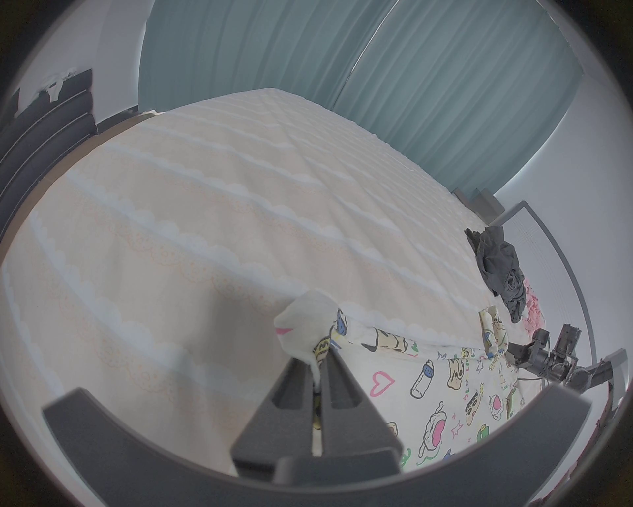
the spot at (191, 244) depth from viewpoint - 11.7 cm
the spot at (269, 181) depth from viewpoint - 19.6 cm
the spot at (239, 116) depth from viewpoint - 28.8 cm
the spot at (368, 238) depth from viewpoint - 21.1 cm
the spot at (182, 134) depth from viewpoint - 18.8 cm
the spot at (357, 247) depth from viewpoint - 19.3 cm
